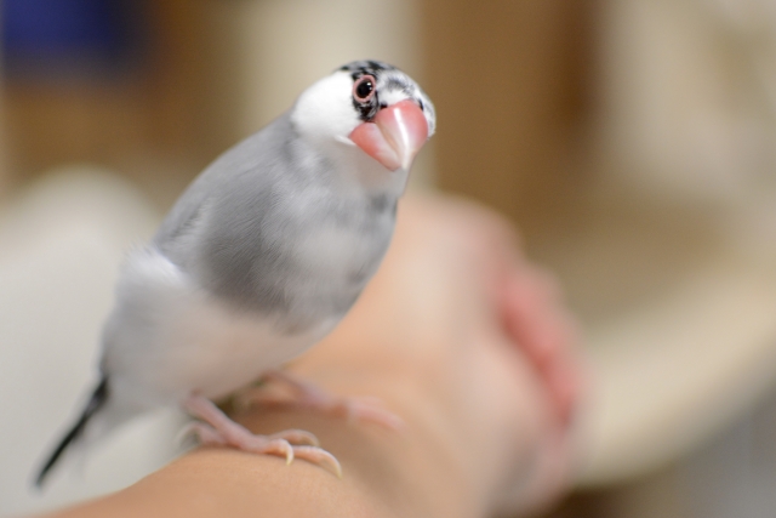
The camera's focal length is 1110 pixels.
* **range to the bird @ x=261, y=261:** 236 mm.
